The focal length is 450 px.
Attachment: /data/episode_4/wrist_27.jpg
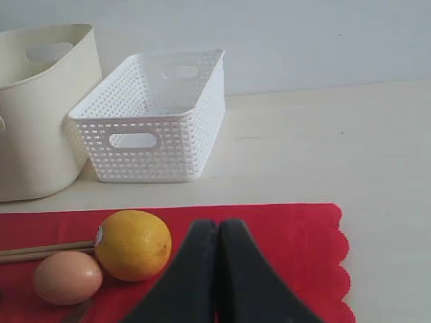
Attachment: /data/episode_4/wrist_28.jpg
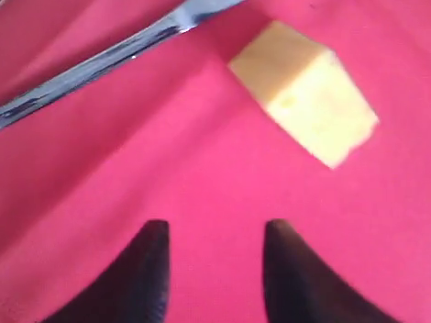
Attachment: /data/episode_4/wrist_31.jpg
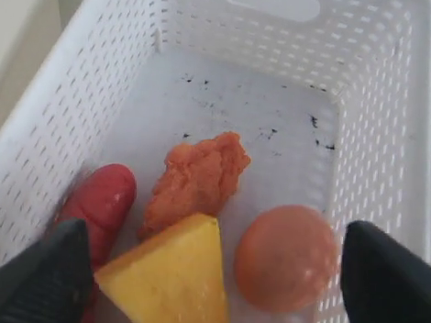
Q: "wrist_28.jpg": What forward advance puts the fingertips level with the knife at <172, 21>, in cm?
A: 11.5 cm
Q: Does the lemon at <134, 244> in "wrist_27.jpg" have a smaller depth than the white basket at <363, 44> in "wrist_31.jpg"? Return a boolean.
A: False
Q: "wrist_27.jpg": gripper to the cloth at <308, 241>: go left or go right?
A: Right
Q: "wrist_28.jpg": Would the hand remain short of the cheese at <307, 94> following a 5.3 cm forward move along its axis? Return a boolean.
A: True
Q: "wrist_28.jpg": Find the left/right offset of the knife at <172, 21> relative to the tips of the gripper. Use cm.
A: Left 2.0 cm
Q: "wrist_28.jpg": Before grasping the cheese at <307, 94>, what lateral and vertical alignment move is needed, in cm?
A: Right 3.6 cm and up 2.3 cm
